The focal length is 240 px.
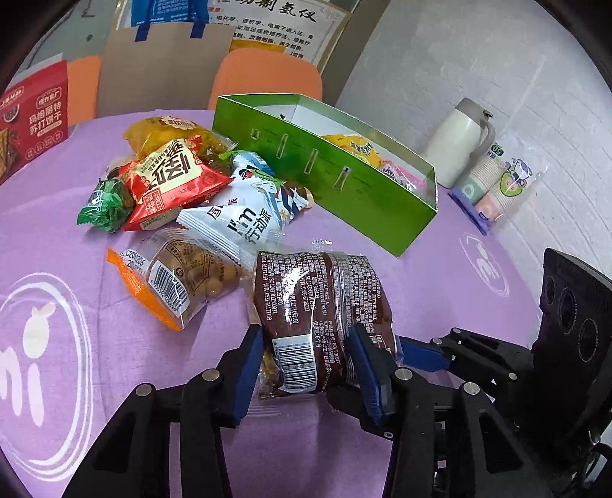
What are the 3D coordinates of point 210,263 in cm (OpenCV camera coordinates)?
(-5.5, -0.4, 12.7)

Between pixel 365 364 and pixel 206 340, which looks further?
pixel 206 340

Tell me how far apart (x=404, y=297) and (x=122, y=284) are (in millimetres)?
232

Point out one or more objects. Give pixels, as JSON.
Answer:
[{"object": "clear nut pack", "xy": [179, 280]}]

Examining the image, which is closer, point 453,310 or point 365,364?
point 365,364

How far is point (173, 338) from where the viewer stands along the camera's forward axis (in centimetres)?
11.8

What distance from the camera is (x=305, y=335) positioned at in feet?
0.371

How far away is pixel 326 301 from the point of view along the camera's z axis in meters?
0.124

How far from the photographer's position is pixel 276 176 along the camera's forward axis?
25.0 cm

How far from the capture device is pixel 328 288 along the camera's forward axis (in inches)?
5.01

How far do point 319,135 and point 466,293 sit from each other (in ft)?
1.190

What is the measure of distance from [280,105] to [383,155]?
0.651ft

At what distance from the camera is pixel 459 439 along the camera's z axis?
1.89 inches

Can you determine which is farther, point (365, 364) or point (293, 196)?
point (293, 196)

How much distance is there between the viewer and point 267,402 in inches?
4.59

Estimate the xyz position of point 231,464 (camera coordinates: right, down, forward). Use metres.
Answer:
(-0.040, 0.101, 0.087)

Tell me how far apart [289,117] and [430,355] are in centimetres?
44.0

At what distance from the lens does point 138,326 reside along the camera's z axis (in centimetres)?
11.2
